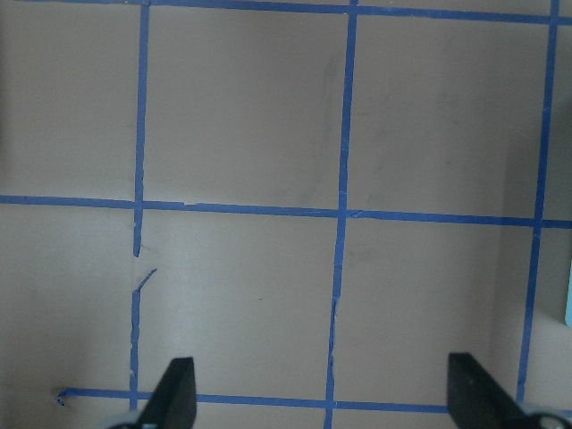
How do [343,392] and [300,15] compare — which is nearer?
[300,15]

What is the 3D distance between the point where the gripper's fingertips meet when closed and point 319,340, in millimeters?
369

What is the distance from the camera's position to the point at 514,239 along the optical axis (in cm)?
50.4

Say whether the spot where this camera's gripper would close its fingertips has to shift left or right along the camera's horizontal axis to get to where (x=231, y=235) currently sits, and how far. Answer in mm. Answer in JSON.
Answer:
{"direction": "left", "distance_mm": 84}

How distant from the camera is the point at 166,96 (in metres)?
0.490

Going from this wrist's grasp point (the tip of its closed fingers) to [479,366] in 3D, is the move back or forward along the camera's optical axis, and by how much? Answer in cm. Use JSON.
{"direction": "back", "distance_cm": 2.7}

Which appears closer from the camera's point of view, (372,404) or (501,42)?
(501,42)

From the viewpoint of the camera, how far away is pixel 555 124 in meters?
0.492

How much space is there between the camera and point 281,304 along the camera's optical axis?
510mm

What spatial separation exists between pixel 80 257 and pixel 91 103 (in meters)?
0.187

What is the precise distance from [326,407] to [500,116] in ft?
1.362

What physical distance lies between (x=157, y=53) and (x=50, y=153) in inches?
6.95

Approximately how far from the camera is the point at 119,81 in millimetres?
489

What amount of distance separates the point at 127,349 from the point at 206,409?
0.126 metres

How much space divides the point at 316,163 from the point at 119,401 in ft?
1.275

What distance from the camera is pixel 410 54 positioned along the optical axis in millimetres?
486

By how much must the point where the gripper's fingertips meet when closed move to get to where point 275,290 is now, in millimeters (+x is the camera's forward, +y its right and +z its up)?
(349, -30, -37)

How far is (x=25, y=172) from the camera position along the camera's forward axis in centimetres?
49.7

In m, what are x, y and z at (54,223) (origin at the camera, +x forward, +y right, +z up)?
(0.502, -0.289, -0.015)

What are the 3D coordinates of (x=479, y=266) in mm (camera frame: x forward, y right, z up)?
(506, 231, -68)

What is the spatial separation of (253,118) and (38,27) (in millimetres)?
274

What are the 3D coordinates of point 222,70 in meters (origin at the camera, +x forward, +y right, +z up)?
(0.488, -0.082, 0.167)

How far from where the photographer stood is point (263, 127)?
1.618ft

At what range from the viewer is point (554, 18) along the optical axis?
483 mm
